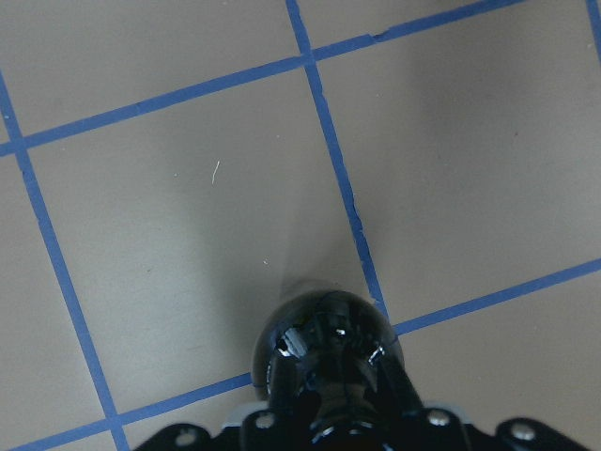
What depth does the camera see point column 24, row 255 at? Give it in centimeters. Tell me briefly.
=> Point column 24, row 255 lies at roughly 35.0 cm from the camera.
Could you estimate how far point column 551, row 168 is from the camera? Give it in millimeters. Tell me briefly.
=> Point column 551, row 168 lies at roughly 372 mm from the camera.
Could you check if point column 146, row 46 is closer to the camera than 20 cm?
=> Nope
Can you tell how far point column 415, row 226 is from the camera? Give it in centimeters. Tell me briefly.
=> The distance from the camera to point column 415, row 226 is 36.8 cm.
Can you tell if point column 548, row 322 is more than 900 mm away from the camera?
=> Nope
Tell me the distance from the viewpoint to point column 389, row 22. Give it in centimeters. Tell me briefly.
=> Seen from the camera, point column 389, row 22 lies at a depth of 35.6 cm.
